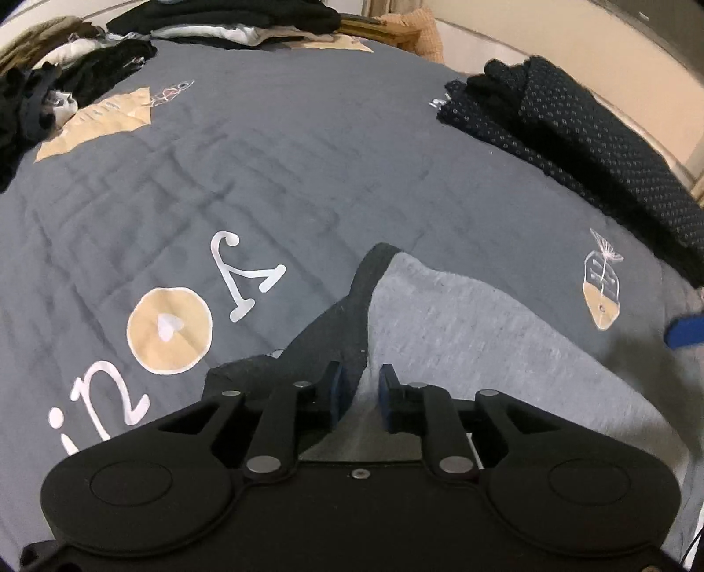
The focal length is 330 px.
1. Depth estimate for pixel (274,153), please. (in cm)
Close to 28.8 cm.
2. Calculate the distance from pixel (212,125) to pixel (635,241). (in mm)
Roughly 551 mm in a straight line.
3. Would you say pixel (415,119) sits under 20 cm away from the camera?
no
